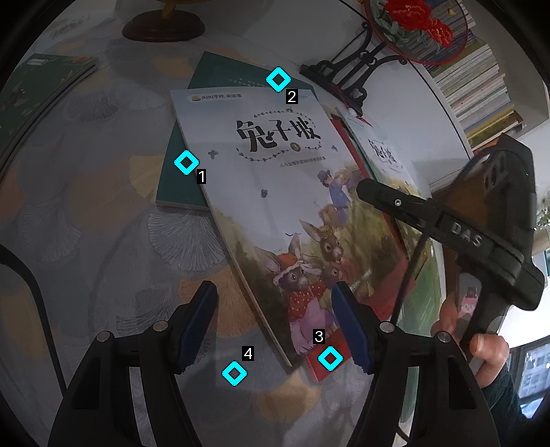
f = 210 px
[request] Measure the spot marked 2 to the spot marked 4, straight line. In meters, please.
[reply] About 0.317 m.
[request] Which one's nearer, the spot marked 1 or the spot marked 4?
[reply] The spot marked 4.
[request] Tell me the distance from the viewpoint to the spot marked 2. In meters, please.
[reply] About 0.230 m.
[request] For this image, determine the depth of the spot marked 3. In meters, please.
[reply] About 0.126 m.
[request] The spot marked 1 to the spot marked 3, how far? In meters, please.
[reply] About 0.171 m.
